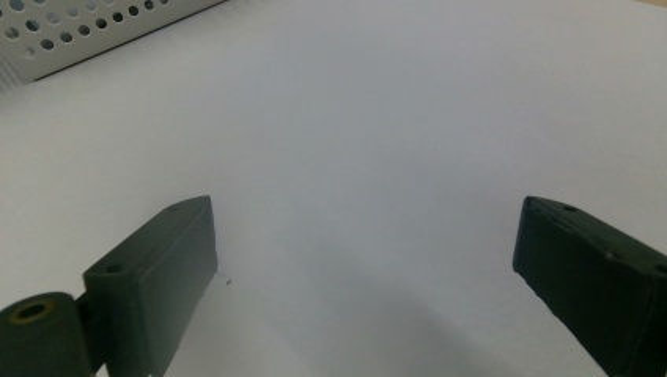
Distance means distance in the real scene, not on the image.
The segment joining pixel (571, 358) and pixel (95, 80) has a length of 35.9 centimeters.
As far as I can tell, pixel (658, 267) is 6.0 centimeters from the camera.
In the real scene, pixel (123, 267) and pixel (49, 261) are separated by 15.3 centimeters, point to point.
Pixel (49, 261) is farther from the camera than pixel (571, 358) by 4.6 centimeters.
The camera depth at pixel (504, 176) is 18.1 centimeters.
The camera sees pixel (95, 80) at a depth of 28.1 centimeters.
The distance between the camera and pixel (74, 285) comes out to 16.1 centimeters.
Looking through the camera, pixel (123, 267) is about 6.1 centimeters away.
